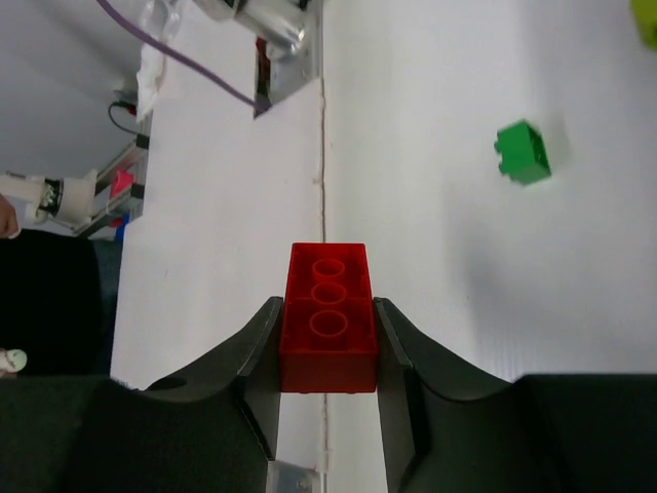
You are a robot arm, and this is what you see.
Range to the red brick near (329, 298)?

Estimated at 0.139 meters.

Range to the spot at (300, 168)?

Estimated at 0.453 meters.

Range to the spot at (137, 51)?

Estimated at 1.130 meters.

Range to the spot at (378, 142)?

Estimated at 0.382 meters.

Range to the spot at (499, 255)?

Estimated at 0.283 meters.

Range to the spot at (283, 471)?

Estimated at 0.373 meters.

